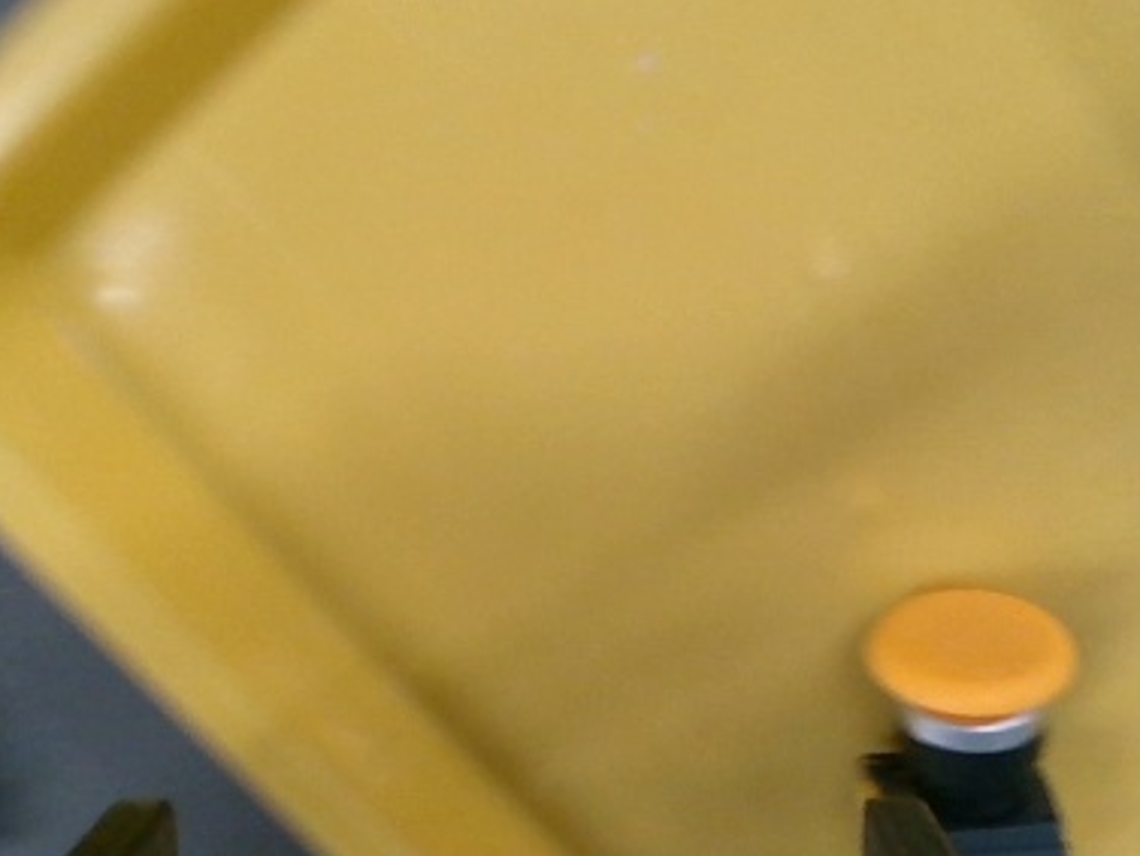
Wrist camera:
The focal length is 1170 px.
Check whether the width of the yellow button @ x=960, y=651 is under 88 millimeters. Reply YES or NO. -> YES
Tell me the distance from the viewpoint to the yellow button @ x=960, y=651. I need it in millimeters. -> about 230 millimeters
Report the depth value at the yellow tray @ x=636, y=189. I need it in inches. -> about 8.9 inches
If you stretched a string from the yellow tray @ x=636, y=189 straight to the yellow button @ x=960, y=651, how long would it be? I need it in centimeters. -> about 11.1 centimeters
